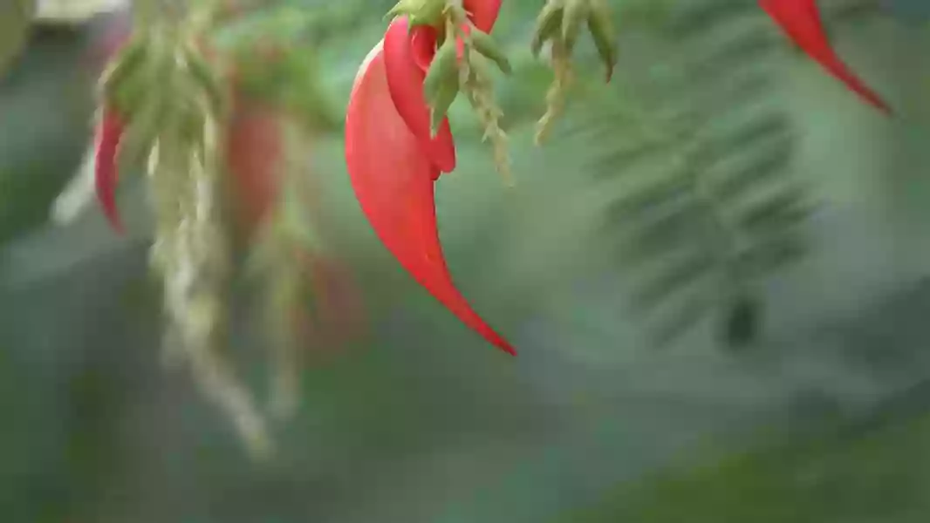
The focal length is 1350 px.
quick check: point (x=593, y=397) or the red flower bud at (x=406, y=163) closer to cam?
The red flower bud at (x=406, y=163)
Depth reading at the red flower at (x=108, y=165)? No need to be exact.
30 centimeters
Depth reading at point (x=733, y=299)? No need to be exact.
34 centimeters
